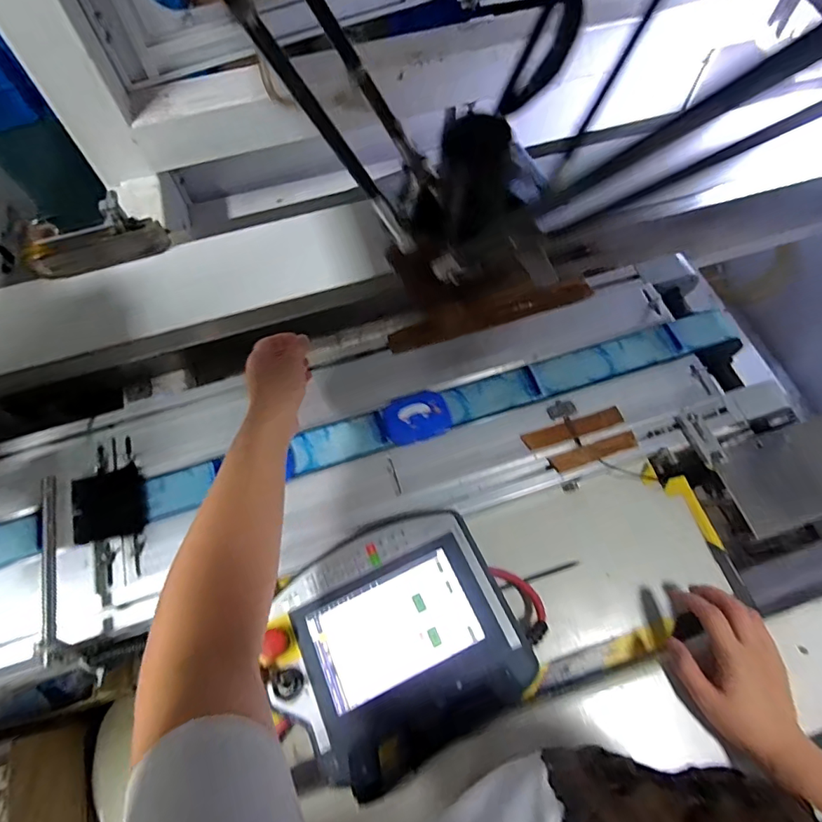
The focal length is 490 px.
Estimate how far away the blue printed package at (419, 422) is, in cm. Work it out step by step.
Edge pixels: (382, 429), (448, 407)
Real size ≈ 8.7 cm
Size in the image = √((448 - 382)² + (429 - 407)²) = 70 px
Depth = focal length × real size / size in the image = 490 × 8.7 / 70 = 60.9 cm
